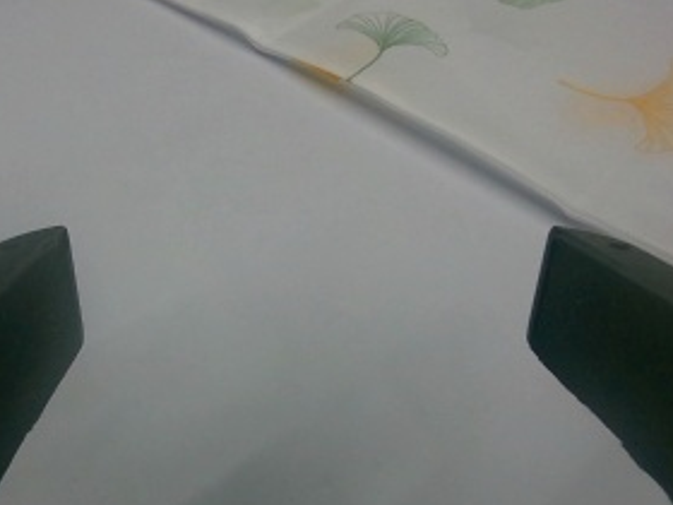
Q1. Range to the point at (414, 260), in centimeters? Return JSON.
A1. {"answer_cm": 18.0}

Q2. Can you estimate how far the point at (18, 477) is from the point at (580, 195), in centimeters? Return JSON.
A2. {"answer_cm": 20.6}

Q3. How far do you reckon the point at (647, 193) is from the point at (308, 369), in centimeters? Return JSON.
A3. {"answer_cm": 15.1}

Q4. Say which is nearer to the lens: the point at (207, 354) or the point at (647, 193). Return JSON.
A4. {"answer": "point at (207, 354)"}

Q5. Depth-wise, the point at (18, 477) or the point at (580, 195): which comes first? Return JSON.
A5. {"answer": "point at (18, 477)"}

Q6. depth from camera for the point at (123, 390)
Report lengths in centimeters. Return JSON.
A6. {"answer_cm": 13.5}

Q7. In this picture, how far from the camera is the point at (308, 369), in centimeters? Return JSON.
A7. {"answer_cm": 14.6}

